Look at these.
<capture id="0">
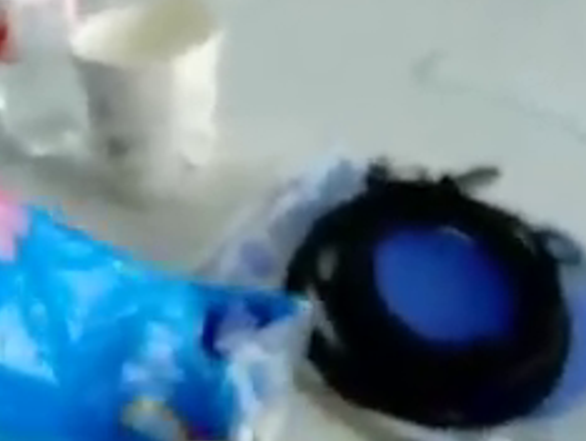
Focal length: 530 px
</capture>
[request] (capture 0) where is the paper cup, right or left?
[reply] left
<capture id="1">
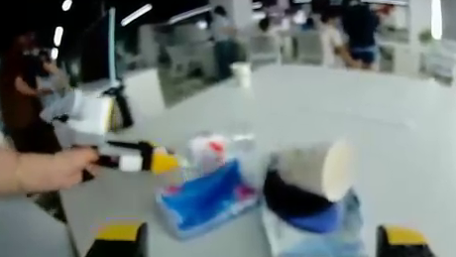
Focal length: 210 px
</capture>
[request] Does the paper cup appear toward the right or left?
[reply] right
